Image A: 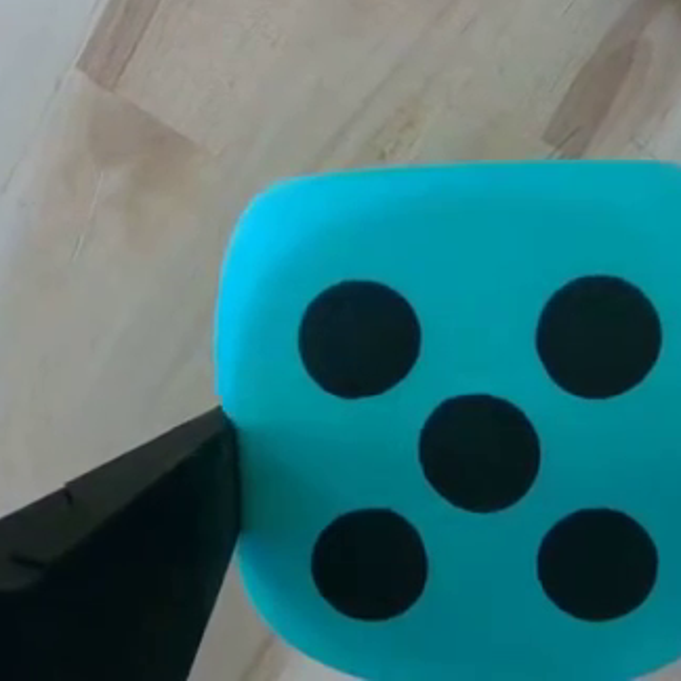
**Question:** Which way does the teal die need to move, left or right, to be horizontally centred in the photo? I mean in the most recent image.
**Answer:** left

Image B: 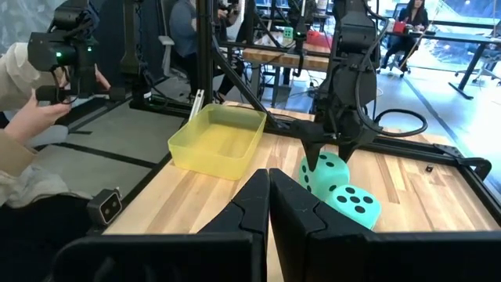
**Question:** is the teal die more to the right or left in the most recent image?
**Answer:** right

